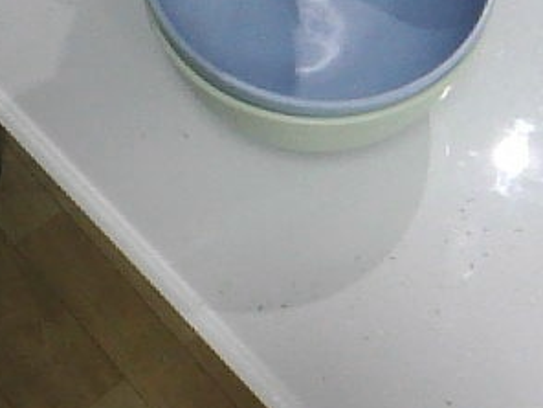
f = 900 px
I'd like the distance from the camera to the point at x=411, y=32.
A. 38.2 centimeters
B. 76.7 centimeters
A.
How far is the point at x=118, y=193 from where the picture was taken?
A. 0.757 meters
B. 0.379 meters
B.
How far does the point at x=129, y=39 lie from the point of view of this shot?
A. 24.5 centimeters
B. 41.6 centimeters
B.
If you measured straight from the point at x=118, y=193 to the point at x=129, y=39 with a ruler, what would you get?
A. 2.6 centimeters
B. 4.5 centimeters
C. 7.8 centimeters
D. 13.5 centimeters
C.
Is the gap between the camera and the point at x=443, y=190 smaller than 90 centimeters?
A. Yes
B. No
A.
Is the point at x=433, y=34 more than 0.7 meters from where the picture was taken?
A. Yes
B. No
B.
